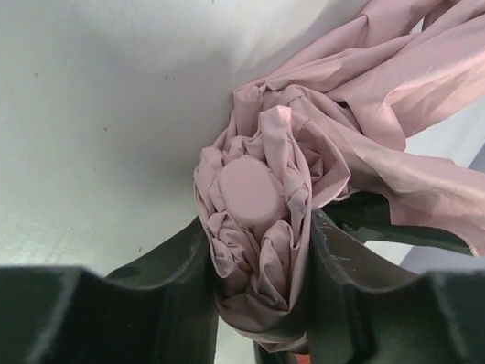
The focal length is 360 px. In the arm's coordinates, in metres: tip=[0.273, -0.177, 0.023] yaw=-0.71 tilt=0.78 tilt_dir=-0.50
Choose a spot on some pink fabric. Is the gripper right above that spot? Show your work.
Pink fabric: pixel (317, 149)
Where the gripper would land: (225, 176)
Gap right in the picture ≈ 0.024 m
Gap up in the picture ≈ 0.021 m
Picture right, in the arm's axes = (cos(yaw), sin(yaw)) = (cos(-0.71), sin(-0.71)) = (0.758, -0.652)
Picture up, in the arm's axes = (-sin(yaw), cos(yaw)) = (0.652, 0.758)
Move = gap right · picture right + gap up · picture up = 0.024 · (0.758, -0.652) + 0.021 · (0.652, 0.758) = (0.032, 0.000) m
Goal = tip + move = (0.273, -0.177) + (0.032, 0.000) = (0.305, -0.177) m
Length of the move = √(0.032² + 0.000²) = 0.032 m
Lined up (within 0.02 m)? 0.032 ≥ 0.02, so no
